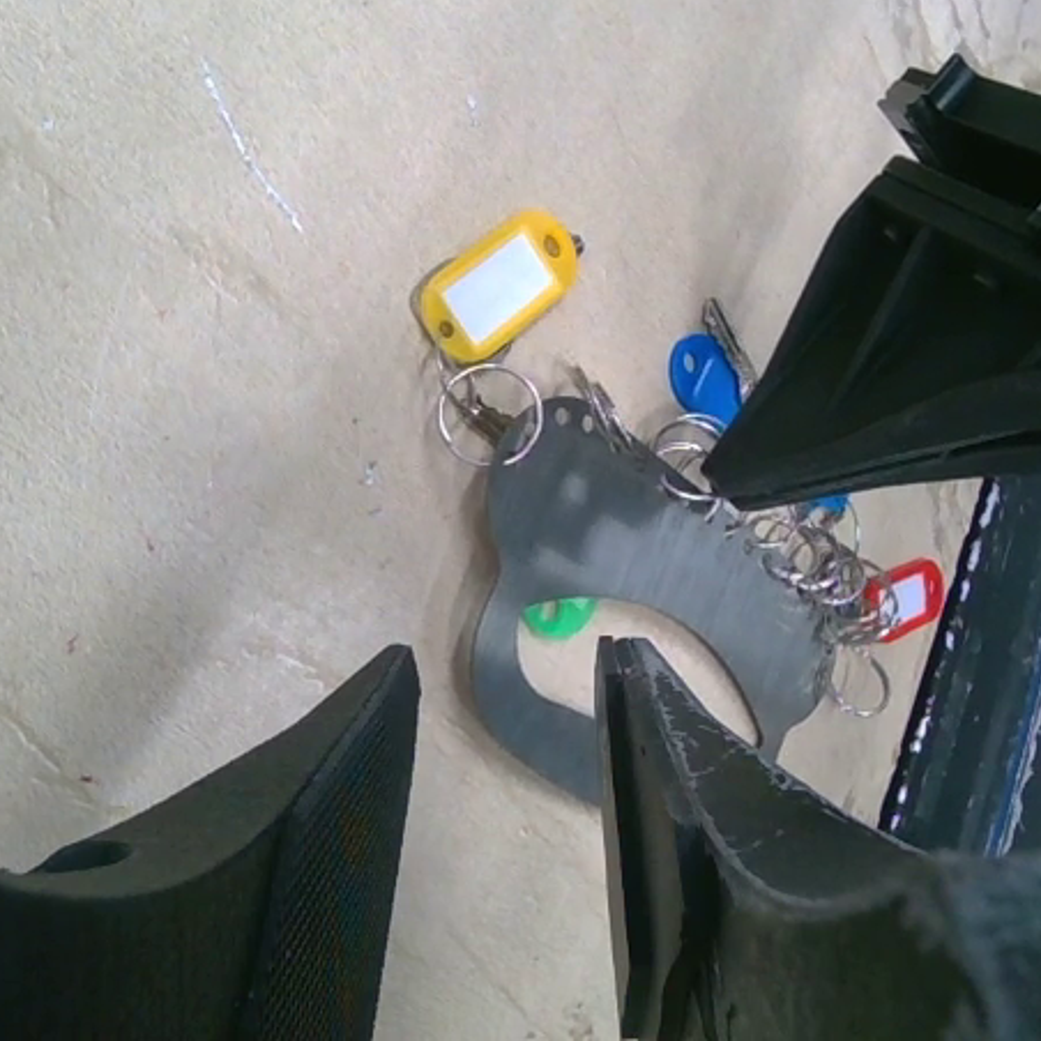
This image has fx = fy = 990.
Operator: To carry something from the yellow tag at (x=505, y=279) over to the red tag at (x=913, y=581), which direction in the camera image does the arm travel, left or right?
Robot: Right.
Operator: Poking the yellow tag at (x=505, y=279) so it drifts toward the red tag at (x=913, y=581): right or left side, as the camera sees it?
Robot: Left.
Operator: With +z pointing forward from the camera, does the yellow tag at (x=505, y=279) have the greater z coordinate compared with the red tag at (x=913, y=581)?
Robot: No.
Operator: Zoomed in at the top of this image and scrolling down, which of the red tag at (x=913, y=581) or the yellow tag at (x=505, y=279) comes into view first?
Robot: The yellow tag.
